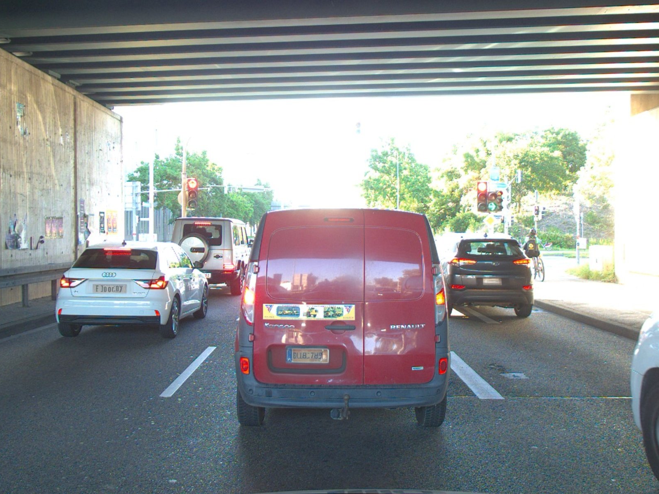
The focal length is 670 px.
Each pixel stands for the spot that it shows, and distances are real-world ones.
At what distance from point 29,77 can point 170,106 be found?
6102 mm

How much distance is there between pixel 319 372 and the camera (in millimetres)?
5044

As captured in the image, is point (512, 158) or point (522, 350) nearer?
point (522, 350)

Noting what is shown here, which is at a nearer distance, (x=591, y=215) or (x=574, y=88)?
(x=574, y=88)

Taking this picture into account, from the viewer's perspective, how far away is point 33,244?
14.1 m

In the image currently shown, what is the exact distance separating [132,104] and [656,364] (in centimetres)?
1795

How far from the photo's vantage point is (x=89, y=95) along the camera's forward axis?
19.0m

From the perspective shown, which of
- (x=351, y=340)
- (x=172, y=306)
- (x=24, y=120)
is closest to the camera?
(x=351, y=340)

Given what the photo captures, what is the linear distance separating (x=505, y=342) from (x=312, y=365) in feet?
19.3

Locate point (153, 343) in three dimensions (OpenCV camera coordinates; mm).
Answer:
(-2543, 1329, 9663)

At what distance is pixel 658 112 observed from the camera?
1721cm

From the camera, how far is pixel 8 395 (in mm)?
6546

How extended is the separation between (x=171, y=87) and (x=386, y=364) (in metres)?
14.0

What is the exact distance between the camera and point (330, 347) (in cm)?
504

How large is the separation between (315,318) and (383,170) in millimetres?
68059

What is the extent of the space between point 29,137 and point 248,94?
6.15 m

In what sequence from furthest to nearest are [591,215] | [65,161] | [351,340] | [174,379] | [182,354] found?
[591,215] → [65,161] → [182,354] → [174,379] → [351,340]

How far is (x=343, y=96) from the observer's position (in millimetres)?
18915

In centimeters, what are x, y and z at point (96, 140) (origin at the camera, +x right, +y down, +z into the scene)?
(-621, -271, 1792)

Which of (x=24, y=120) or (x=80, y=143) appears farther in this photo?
(x=80, y=143)

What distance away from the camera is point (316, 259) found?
5093 mm

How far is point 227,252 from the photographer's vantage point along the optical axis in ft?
56.0

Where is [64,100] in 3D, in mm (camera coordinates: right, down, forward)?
(-6222, -3276, 15729)
